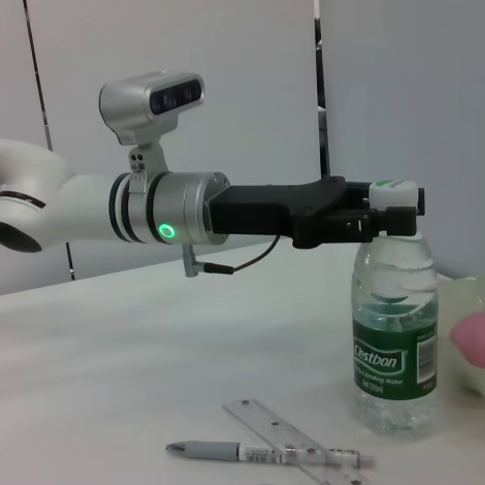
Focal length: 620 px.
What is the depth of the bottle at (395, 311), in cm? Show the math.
True size ≈ 14.6 cm
Edge pixels: (395, 236), (395, 433)
Apparent size = 433 - 236 = 197 px
Depth = focal length · true size / apparent size = 620 · 14.6 / 197 = 45.9 cm
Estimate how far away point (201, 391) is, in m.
0.55
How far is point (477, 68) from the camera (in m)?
0.67
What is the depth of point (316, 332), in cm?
65.0
